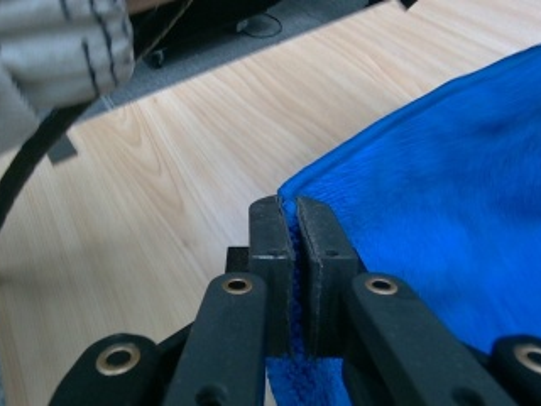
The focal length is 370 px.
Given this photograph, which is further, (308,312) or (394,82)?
(394,82)

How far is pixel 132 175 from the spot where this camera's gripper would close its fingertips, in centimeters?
19.5

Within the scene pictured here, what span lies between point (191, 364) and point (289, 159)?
235mm

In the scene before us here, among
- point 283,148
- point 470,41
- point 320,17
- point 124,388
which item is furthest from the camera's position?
point 320,17

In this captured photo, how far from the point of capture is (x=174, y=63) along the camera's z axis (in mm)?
1472

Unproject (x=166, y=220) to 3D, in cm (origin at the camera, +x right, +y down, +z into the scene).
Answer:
(-7.0, 1.2, 24.5)

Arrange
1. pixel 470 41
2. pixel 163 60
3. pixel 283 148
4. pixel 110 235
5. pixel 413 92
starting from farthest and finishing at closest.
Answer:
1. pixel 163 60
2. pixel 470 41
3. pixel 413 92
4. pixel 283 148
5. pixel 110 235

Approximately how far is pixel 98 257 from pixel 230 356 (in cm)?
20.3

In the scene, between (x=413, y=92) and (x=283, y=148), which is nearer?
(x=283, y=148)

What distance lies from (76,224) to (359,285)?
23.0 cm

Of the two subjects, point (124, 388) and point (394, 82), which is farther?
point (394, 82)

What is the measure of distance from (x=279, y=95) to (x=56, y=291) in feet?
0.764

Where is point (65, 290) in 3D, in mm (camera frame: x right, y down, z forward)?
(-124, 52, 215)

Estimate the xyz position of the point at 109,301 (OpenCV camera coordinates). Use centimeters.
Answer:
(-9.5, 5.8, 21.0)

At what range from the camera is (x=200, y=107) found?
32.1cm

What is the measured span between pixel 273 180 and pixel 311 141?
1.98 inches

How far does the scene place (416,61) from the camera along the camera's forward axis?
354 mm

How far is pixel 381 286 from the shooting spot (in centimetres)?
7.3

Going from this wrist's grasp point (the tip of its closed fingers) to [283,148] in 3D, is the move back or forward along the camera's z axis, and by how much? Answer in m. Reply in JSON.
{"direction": "forward", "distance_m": 0.174}

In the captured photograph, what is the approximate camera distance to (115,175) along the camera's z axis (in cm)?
27.3

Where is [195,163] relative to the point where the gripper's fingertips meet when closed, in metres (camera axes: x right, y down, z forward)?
(-0.062, -0.037, 0.166)

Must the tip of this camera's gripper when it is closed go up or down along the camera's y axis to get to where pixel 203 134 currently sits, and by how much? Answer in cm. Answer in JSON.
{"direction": "up", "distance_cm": 6.3}

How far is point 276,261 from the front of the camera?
80mm

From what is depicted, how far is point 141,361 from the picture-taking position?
0.056 meters

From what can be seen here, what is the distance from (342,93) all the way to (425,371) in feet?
0.996

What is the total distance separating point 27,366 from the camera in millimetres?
188

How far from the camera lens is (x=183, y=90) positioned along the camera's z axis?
1.110ft
